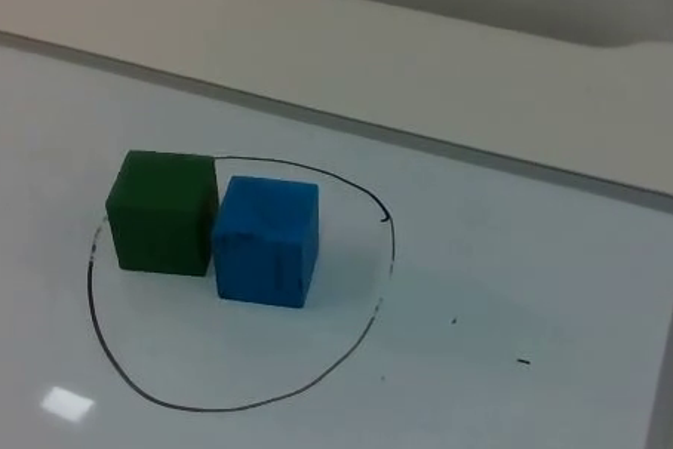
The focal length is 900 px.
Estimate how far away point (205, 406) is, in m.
0.46
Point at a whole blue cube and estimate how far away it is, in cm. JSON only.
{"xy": [267, 217], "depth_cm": 47.4}
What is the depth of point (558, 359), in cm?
48.1
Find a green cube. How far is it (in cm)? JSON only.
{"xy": [162, 199], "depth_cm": 48.2}
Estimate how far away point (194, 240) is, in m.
0.49
